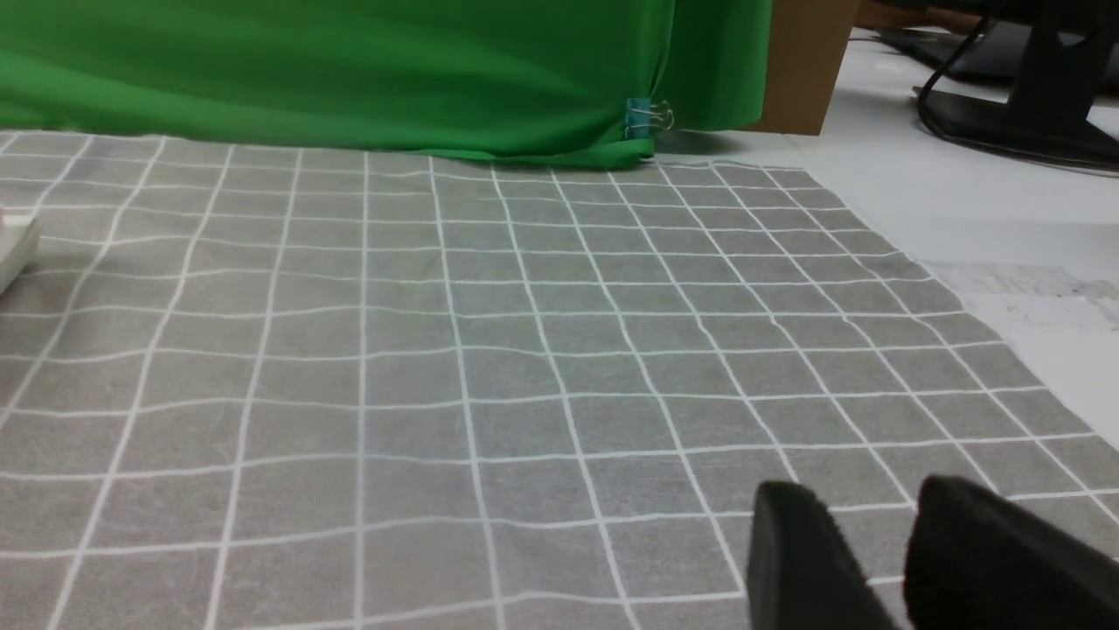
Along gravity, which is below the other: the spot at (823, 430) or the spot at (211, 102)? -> The spot at (823, 430) is lower.
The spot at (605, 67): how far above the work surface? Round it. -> It's 0.07 m up.
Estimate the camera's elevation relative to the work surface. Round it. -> The camera is at 0.22 m.
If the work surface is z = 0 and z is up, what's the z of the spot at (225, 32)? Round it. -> It's 0.07 m up.
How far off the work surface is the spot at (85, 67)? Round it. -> Its height is 0.04 m.
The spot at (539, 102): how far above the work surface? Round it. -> Its height is 0.04 m.
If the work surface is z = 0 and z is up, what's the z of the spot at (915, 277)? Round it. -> It's 0.00 m up.
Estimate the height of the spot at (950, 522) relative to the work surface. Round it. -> It's 0.15 m up.
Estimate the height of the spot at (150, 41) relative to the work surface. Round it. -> It's 0.06 m up.
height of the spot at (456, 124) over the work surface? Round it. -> It's 0.02 m up.
